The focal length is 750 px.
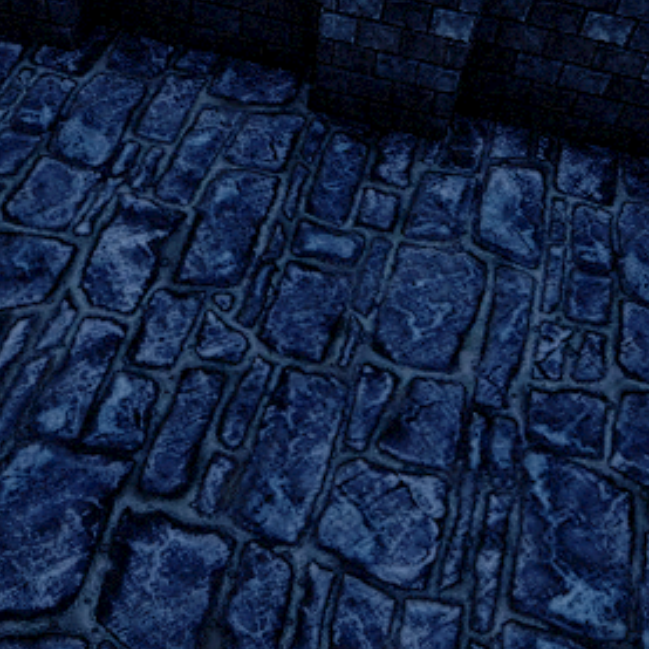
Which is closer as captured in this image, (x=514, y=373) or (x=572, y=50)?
(x=514, y=373)

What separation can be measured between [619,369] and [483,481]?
3.96 feet

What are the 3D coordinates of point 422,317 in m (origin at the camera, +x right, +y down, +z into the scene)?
(0.60, -0.01, 4.53)

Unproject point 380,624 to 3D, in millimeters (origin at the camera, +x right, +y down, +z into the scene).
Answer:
(264, 1409, 3345)

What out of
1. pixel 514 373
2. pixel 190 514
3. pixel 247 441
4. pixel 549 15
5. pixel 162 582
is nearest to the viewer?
pixel 162 582

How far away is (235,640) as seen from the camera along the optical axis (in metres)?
3.24

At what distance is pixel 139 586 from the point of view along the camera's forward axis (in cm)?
336

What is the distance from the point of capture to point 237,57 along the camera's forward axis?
19.5 feet

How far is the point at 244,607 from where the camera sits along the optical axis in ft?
11.0

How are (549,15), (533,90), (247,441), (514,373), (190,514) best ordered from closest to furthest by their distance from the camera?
(190,514), (247,441), (514,373), (549,15), (533,90)

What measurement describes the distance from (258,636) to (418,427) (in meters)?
1.40

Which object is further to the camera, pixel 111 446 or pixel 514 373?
pixel 514 373

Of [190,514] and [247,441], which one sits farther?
[247,441]

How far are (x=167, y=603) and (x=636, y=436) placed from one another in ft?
8.78

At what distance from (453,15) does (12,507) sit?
3.83m

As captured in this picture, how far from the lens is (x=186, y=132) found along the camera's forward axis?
5.36m

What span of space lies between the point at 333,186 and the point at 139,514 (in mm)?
2608

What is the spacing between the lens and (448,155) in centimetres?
548

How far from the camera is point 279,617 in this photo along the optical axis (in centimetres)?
333

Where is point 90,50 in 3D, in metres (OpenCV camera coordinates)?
(-1.71, -1.96, 5.83)

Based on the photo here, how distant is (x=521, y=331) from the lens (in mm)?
4531

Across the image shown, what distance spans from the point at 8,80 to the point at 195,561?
12.5 ft

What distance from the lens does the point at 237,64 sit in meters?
5.90
